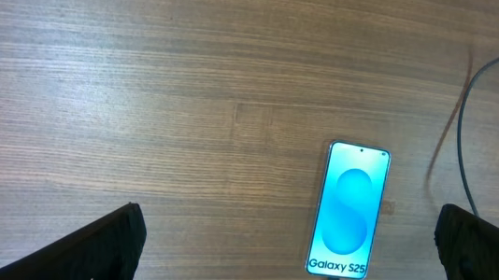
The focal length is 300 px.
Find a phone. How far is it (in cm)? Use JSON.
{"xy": [356, 161], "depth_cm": 32.8}
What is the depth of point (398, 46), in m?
0.34
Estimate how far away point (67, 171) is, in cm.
28.4
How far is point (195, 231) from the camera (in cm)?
30.6
